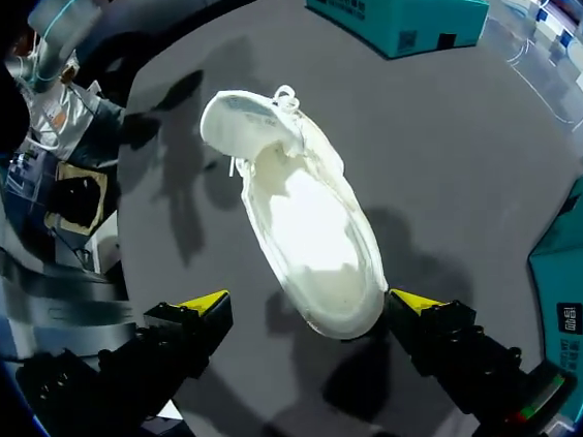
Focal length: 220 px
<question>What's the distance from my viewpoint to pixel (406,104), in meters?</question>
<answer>Around 0.259 meters.</answer>
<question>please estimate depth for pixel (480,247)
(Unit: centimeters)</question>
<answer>19.2 centimeters from the camera.</answer>
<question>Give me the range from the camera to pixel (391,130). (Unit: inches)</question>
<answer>Roughly 10.1 inches.</answer>
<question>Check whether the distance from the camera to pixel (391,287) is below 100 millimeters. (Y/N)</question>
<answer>N</answer>
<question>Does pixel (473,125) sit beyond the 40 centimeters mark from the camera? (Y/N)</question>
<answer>N</answer>
